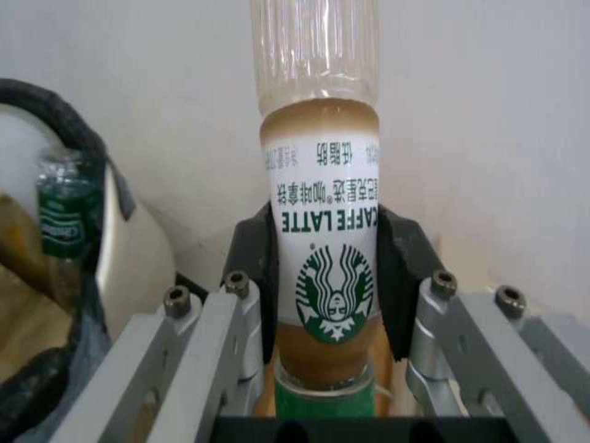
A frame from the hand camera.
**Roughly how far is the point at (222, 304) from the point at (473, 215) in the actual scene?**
15.2 inches.

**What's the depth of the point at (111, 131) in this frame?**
20.8 inches.

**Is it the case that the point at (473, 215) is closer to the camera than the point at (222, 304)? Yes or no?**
No.

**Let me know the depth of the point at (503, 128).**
12.2 inches.

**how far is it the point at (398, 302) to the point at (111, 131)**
22.8 inches.

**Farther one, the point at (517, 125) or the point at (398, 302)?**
The point at (517, 125).

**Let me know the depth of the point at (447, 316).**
3.0 inches.

